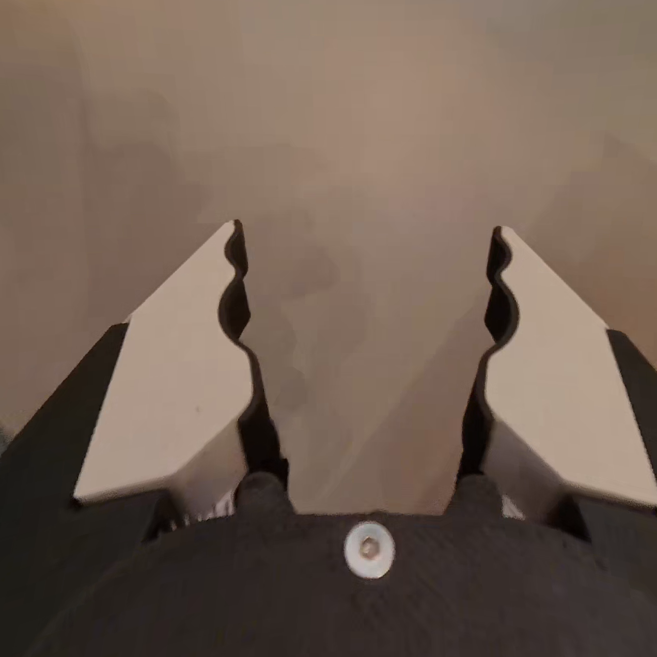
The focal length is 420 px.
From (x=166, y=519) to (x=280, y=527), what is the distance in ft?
0.06

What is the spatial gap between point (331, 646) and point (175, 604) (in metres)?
0.02

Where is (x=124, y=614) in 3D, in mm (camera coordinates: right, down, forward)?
(-21, 29, 52)

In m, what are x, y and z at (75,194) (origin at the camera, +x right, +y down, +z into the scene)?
(-0.142, -0.079, 0.242)

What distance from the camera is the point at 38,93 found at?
0.817ft

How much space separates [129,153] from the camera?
0.24m

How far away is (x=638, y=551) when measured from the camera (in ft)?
0.18

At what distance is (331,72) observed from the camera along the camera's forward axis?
0.24 meters

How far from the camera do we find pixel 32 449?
0.239 ft

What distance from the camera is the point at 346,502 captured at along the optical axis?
221 millimetres

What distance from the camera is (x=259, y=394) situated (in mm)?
78

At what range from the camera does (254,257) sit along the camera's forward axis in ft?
0.77

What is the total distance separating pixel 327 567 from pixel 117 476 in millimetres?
34

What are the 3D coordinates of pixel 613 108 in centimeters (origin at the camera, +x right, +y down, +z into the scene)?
(18.6, -14.3, 23.3)

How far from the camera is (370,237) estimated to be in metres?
0.23
